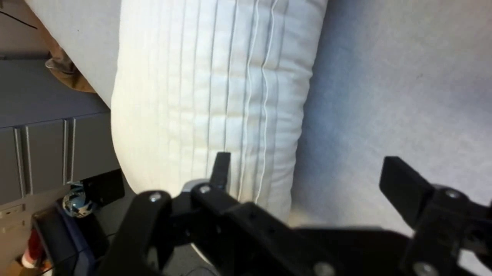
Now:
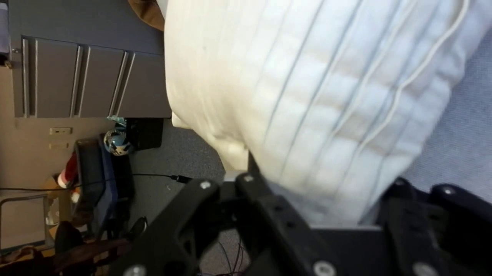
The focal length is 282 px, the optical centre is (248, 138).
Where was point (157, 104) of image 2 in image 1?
[109, 157]
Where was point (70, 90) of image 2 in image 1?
[17, 172]
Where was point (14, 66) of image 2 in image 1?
out of view
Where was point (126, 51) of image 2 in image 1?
[65, 119]
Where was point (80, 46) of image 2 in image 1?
[16, 128]
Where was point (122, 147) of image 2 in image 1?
[84, 207]
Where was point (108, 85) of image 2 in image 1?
[56, 155]
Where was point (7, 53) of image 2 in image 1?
out of view
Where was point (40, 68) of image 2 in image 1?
out of view
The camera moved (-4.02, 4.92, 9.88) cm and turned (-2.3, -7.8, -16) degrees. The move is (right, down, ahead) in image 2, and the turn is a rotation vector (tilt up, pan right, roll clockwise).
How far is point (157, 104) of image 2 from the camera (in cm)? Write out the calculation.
Match in image 1: (109, 157)
Lens distortion: small
Without the rotation = (109, 157) rotated by (2.3, 7.8, 16) degrees = (155, 113)
Shift in y = 113 - 104 = 9 px, too small to triangulate
Depth by eye: about 152.1 cm
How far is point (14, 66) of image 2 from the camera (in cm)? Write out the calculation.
Match in image 1: out of view, so can't triangulate
Depth by eye: about 101.8 cm
